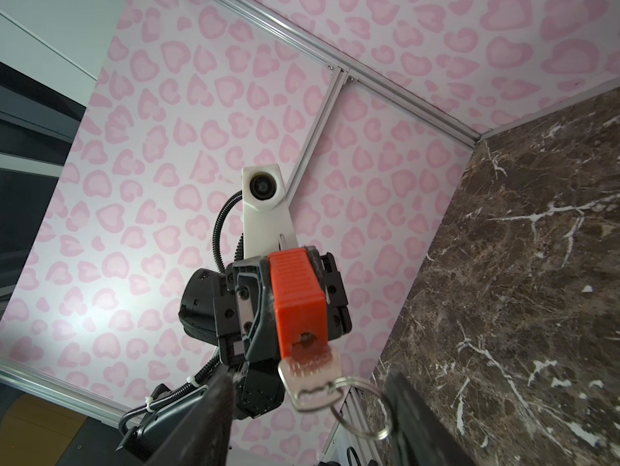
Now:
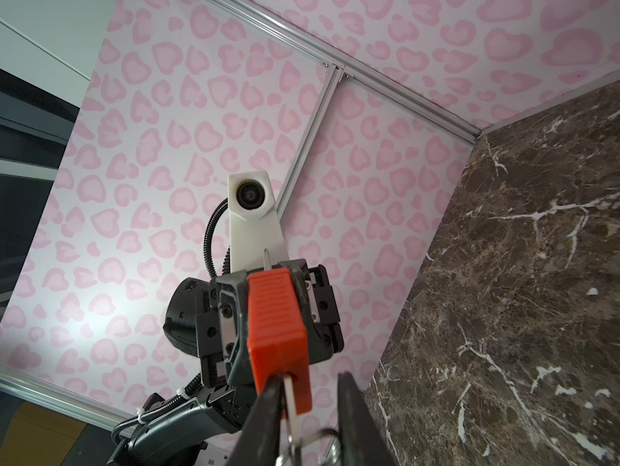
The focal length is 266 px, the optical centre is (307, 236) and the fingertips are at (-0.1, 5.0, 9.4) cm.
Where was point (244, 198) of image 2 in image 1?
[257, 189]
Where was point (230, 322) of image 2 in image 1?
[247, 303]
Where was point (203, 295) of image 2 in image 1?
[220, 280]
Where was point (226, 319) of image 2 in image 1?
[243, 300]
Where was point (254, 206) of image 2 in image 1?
[266, 197]
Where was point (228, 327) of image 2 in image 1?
[246, 308]
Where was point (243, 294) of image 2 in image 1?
[266, 269]
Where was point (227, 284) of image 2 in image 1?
[245, 266]
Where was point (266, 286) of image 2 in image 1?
[286, 261]
